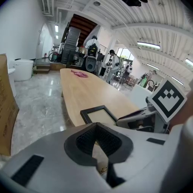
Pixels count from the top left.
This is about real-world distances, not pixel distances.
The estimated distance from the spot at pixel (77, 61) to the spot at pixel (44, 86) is 181 centimeters.
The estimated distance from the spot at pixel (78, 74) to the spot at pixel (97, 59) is 280 centimeters.
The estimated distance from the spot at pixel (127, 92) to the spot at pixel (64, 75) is 255 centimeters.
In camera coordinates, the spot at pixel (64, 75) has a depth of 43 centimeters.
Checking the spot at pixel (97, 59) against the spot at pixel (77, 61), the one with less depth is the spot at pixel (77, 61).
